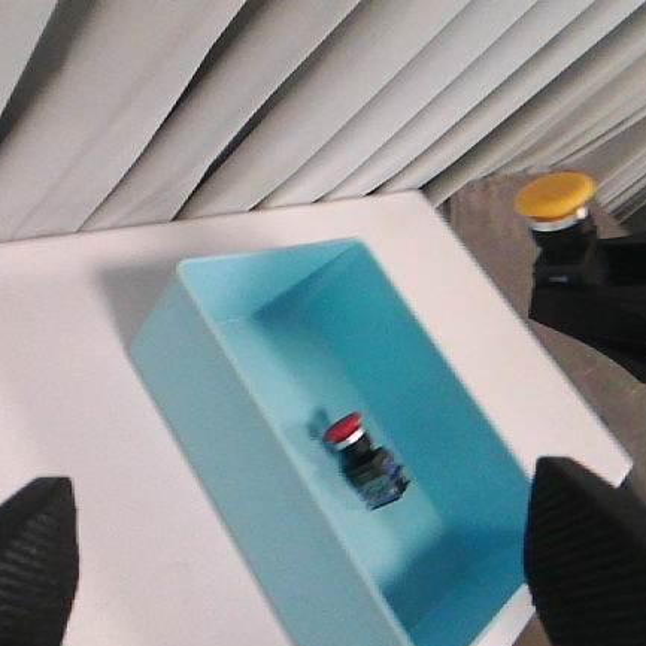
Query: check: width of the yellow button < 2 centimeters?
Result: No.
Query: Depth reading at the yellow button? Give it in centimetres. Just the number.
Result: 37.2
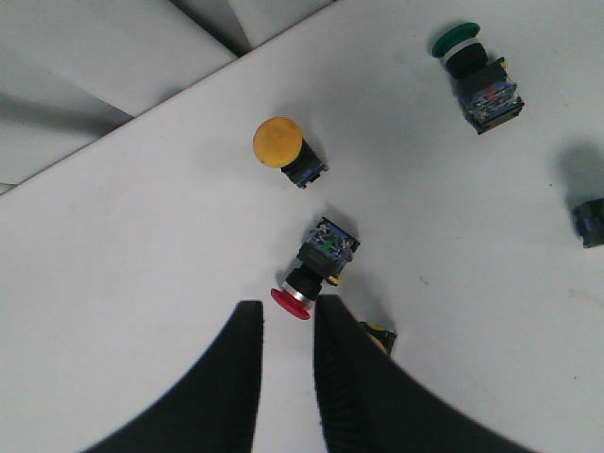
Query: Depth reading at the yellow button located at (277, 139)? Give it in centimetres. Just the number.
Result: 33.9
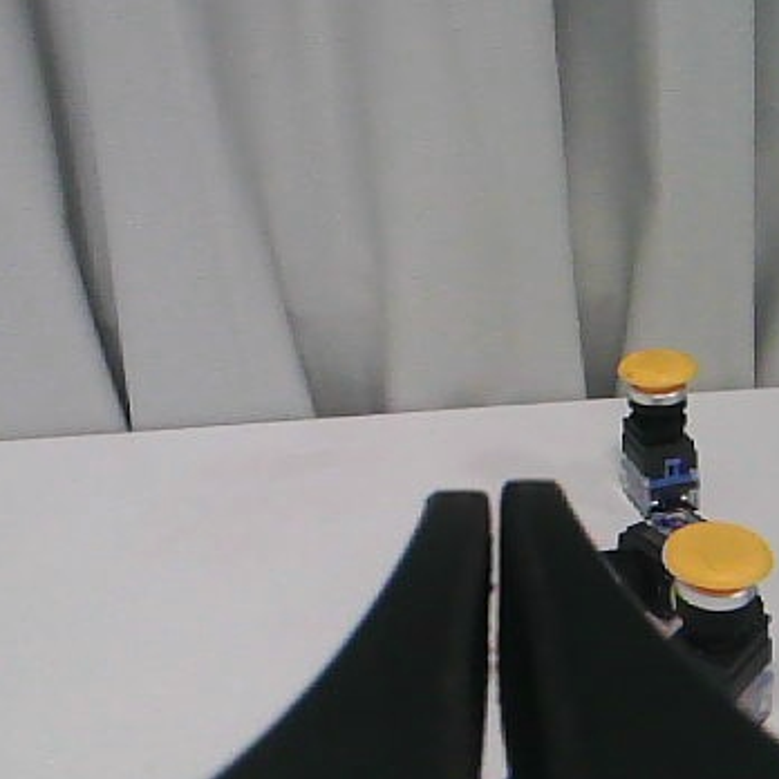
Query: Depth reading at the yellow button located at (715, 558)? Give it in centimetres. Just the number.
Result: 38.5
